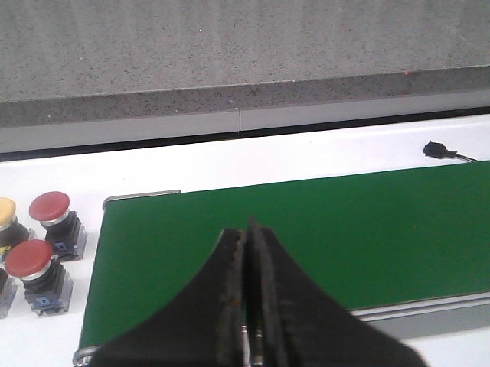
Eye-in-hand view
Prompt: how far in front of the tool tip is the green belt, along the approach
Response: 8.6 inches

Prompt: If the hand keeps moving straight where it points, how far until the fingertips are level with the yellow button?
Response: 9.5 inches

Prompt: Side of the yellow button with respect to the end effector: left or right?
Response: left

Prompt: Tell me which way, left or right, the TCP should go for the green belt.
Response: right

